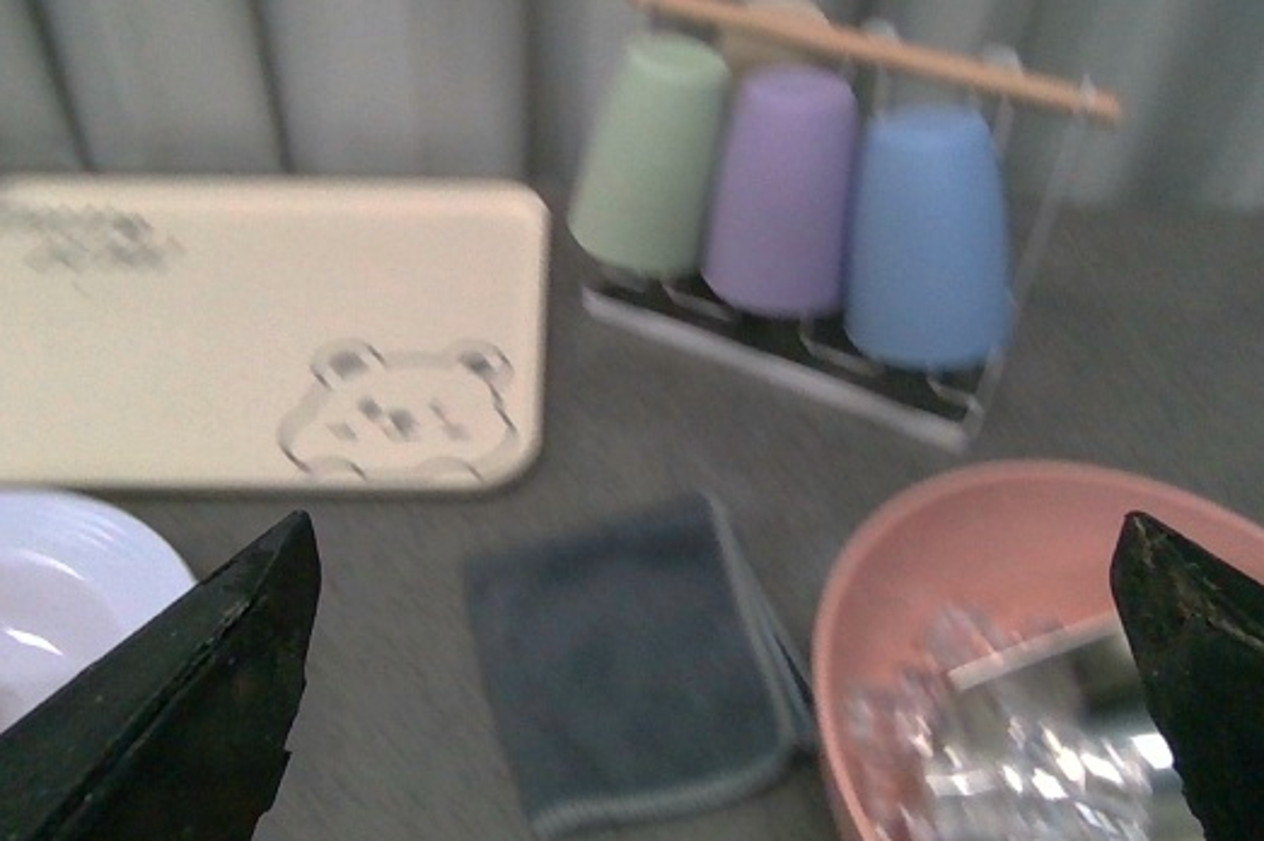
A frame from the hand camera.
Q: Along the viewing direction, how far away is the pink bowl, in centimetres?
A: Approx. 36.4cm
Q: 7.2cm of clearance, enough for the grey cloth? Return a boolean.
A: False
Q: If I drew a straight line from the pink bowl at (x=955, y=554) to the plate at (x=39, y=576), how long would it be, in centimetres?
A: Approx. 37.0cm
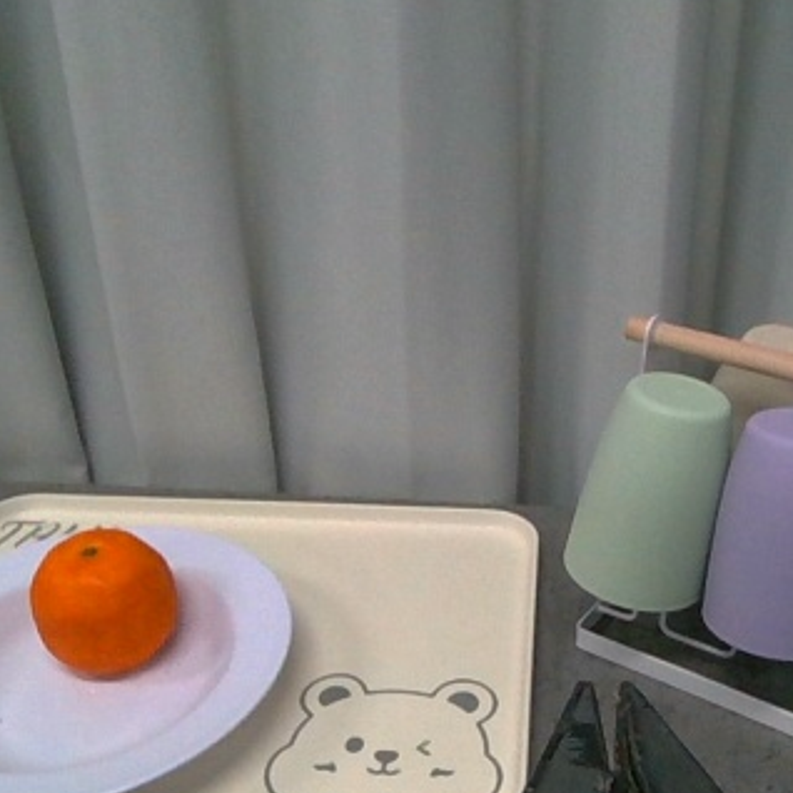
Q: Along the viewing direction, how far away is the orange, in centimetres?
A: Approx. 50.6cm
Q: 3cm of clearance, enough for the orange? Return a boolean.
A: False
